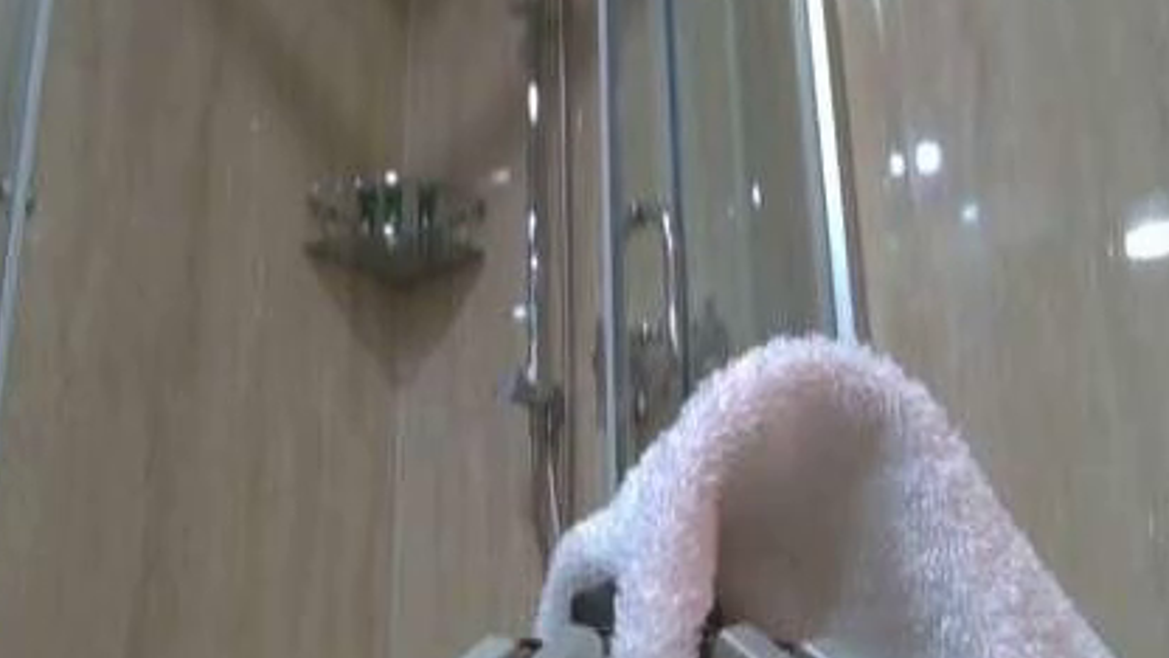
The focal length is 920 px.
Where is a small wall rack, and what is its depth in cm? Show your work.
Pixel: (394, 220)
Edges: (313, 227), (481, 227)
Size in pixels = 481 - 313 = 168 px
Actual size ≈ 29.2 cm
Distance = focal length × actual size / size in pixels = 920 × 29.2 / 168 = 159.9 cm
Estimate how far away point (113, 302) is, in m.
1.299
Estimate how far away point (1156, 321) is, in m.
0.983
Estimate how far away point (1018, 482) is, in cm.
102.8
